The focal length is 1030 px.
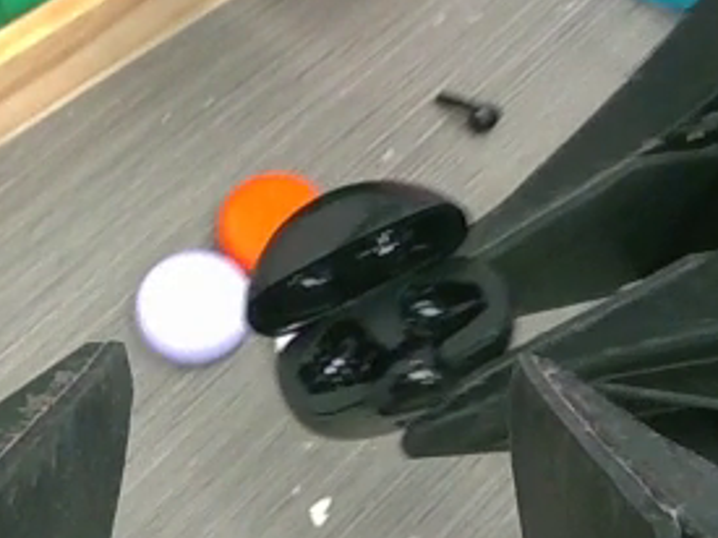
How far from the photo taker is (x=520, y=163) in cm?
48.5

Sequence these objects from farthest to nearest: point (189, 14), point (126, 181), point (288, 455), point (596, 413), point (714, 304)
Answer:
point (189, 14)
point (126, 181)
point (288, 455)
point (714, 304)
point (596, 413)

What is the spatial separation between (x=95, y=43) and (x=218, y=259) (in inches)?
4.91

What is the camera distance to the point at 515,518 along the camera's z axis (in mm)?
409

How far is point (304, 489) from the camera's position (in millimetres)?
410

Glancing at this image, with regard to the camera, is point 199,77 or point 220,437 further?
point 199,77

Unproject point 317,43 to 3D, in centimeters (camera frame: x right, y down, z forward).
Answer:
(-2.1, -11.3, 51.1)

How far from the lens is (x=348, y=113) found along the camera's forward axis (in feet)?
1.616

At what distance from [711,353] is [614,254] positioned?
0.036 m

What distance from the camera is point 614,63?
0.515 meters

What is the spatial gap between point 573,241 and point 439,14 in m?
0.330

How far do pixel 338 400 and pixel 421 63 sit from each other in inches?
13.43

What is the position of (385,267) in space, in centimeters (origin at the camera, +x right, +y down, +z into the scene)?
(0.5, 0.0, 19.6)

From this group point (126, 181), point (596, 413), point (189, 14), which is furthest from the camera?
point (189, 14)

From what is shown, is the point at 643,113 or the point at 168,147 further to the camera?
the point at 168,147

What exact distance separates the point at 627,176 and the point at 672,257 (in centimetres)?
4.8

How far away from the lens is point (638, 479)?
0.313 feet

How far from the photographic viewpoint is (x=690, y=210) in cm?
22.9

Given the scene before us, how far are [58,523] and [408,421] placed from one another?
10.2 centimetres

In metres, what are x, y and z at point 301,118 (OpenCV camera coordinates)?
(-0.028, -0.072, 0.490)

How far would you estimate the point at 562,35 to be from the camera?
52.1 centimetres

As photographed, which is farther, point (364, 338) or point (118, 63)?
point (118, 63)

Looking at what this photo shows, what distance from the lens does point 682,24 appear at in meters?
0.202
